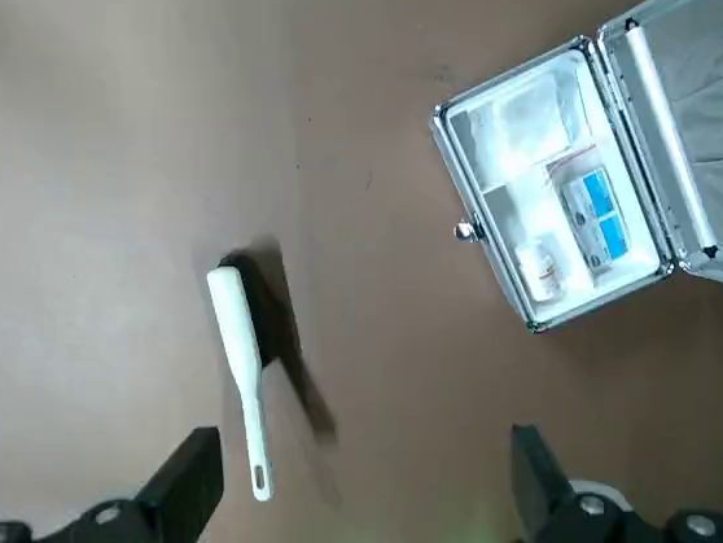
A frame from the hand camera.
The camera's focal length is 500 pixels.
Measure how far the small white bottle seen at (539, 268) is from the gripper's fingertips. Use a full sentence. The Euclidean distance from the gripper fingertips to the small white bottle seen at (539, 268) is 38.8cm.
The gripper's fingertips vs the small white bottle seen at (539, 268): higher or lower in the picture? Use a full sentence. The gripper's fingertips are lower in the picture.
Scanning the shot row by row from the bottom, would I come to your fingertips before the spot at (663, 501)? No.
